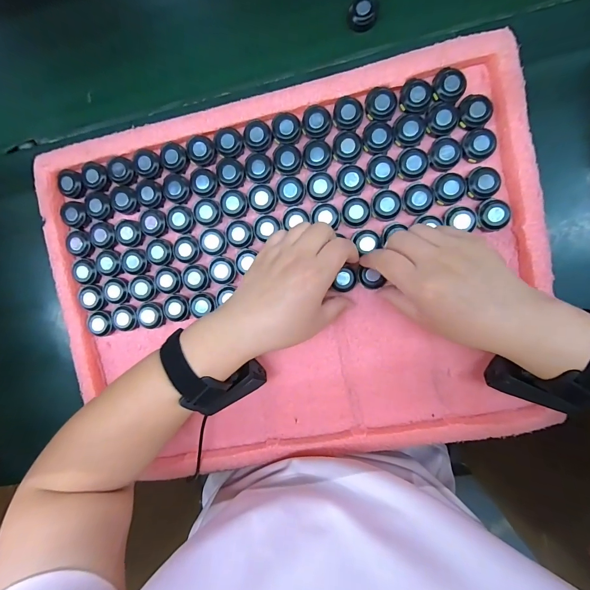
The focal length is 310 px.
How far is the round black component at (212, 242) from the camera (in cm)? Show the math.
Endpoints: (199, 242), (226, 242)
Physical span ~ 2.9 cm
Span in the image = 226 - 199 = 27 px
Distance from the camera = focal length * physical span / span in the image = 310 * 2.9 / 27 = 33.3 cm
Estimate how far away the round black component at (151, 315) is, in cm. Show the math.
Endpoints: (136, 315), (163, 315)
Physical span ~ 2.9 cm
Span in the image = 163 - 136 = 27 px
Distance from the camera = focal length * physical span / span in the image = 310 * 2.9 / 27 = 33.3 cm
